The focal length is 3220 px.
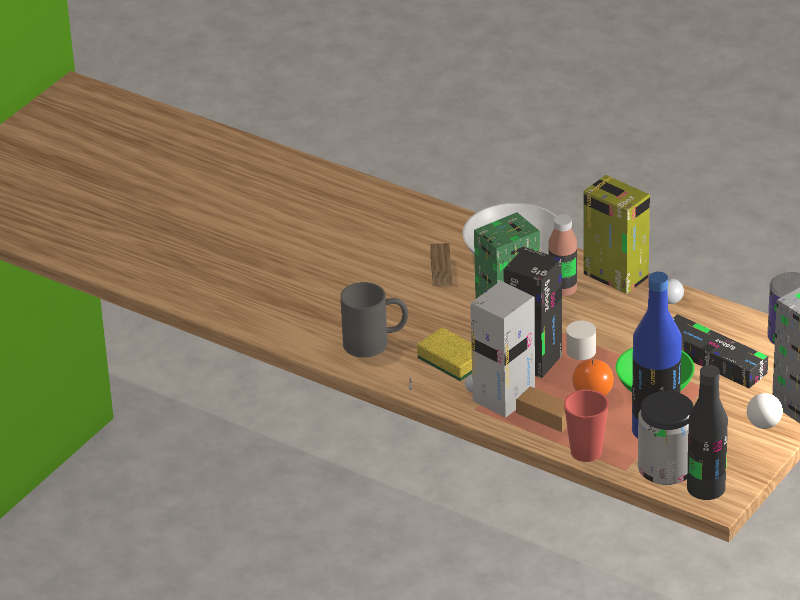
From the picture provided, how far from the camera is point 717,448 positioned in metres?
4.930

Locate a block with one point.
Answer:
[441,264]

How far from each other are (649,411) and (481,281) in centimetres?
51.0

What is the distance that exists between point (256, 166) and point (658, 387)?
3.461 ft

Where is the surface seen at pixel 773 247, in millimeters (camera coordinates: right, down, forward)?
(807, -113, 6949)

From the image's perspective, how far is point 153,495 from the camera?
20.844ft

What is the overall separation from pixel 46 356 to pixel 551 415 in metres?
1.478

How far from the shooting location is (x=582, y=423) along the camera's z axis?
501.4 centimetres

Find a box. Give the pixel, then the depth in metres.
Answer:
(502,347), 5.083 metres

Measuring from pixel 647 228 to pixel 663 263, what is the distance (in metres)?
1.534

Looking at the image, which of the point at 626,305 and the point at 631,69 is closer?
the point at 626,305

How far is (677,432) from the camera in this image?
4953 millimetres

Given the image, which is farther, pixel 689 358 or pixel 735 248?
pixel 735 248

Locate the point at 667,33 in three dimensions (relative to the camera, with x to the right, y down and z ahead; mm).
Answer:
(637, -634, 7653)

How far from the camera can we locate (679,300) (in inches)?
211.89

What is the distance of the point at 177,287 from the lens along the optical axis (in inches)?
215.67

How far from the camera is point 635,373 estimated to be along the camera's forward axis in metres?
5.043

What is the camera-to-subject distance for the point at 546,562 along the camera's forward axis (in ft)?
20.196

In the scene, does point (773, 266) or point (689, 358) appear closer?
point (689, 358)
